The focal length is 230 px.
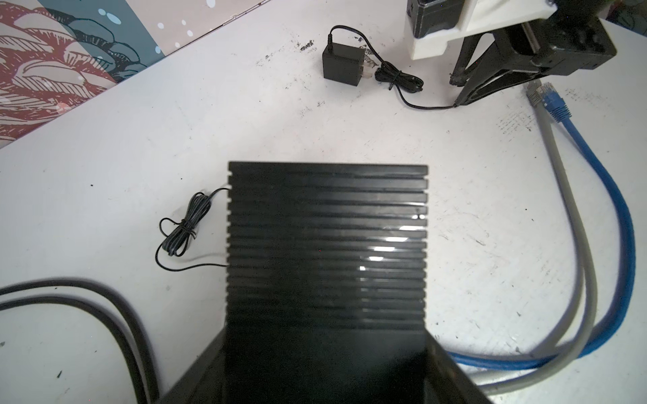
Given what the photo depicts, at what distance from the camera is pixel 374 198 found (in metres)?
0.071

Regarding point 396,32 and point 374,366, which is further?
point 396,32

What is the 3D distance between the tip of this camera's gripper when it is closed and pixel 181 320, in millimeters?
179

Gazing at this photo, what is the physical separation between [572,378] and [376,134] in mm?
254

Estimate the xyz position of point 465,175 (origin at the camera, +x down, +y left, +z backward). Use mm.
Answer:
(-21, -153, -242)

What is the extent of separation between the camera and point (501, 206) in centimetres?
22.6

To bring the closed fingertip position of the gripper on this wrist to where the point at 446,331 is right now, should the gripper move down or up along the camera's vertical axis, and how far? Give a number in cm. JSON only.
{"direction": "down", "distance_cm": 5.3}

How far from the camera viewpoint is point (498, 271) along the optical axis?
7.98 inches

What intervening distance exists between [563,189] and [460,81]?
0.481ft

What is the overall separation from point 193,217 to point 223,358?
19.0 centimetres

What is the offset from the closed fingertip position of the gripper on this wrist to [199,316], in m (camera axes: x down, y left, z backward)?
(0.051, 0.110, -0.113)

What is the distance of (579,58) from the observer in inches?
6.41

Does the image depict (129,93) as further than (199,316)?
Yes

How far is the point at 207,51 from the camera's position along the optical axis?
0.362m

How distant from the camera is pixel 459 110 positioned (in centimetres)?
27.6

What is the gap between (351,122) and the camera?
0.282 metres

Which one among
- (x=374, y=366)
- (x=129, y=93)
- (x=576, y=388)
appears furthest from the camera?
(x=129, y=93)

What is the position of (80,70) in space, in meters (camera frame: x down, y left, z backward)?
(-0.181, 0.369, -0.346)

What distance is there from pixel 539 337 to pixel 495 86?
0.714ft

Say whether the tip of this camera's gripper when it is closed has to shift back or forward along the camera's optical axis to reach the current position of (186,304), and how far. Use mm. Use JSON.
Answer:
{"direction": "forward", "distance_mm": 118}

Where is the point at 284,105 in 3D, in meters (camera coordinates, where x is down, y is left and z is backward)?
(-0.114, 0.050, -0.303)

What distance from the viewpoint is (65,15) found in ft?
1.004

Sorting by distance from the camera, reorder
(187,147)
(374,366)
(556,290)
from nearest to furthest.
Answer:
(374,366) → (556,290) → (187,147)

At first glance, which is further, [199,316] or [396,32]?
[396,32]

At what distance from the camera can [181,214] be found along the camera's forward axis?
25.0 cm

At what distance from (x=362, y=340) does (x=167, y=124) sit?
350 mm

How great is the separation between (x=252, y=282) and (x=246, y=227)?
16mm
